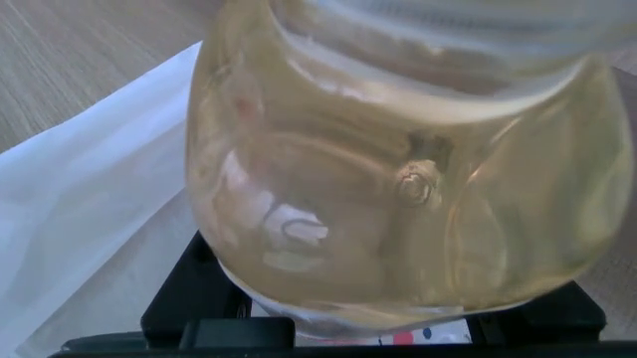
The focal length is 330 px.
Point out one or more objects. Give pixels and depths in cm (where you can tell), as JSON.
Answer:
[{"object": "bottle", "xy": [398, 158]}, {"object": "bag", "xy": [80, 199], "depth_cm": 20.6}]

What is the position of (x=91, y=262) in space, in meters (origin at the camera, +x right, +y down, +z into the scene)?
(-0.149, 0.056, 0.213)

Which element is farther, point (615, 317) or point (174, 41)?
point (174, 41)

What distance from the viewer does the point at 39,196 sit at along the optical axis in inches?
7.37

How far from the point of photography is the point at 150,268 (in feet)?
0.699

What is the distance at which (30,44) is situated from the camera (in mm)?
371

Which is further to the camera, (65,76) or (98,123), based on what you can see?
(65,76)

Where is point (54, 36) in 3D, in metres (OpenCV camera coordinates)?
(-0.308, -0.166, 0.378)

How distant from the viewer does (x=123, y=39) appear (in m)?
0.371

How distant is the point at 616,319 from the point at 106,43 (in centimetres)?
52.2

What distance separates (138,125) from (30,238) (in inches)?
3.54

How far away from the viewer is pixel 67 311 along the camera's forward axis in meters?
0.199

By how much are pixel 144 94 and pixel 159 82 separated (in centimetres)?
1.4

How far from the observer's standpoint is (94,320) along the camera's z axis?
19.8 centimetres

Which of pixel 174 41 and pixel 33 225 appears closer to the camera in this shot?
pixel 33 225

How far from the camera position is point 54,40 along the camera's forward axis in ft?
1.223

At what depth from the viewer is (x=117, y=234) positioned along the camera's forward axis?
22.2cm

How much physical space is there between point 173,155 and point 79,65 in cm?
21.4
